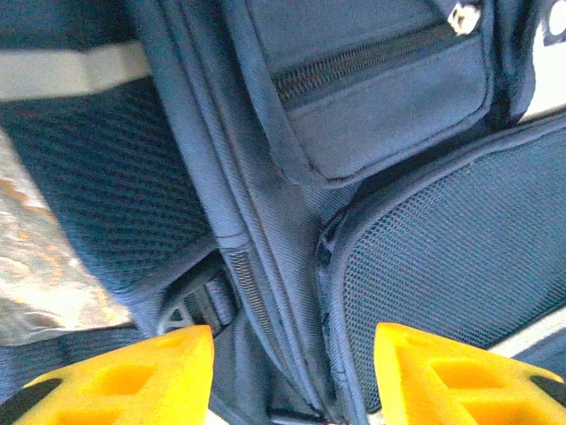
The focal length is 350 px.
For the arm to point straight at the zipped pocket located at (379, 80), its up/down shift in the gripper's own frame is 2.4 inches up.
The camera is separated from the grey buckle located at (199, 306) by 5.5 inches.
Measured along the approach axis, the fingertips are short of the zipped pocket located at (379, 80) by 2.6 inches.
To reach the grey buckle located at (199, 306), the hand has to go left.
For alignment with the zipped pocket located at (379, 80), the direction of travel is right.
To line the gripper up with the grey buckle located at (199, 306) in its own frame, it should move 1.5 inches left and 0.9 inches down.
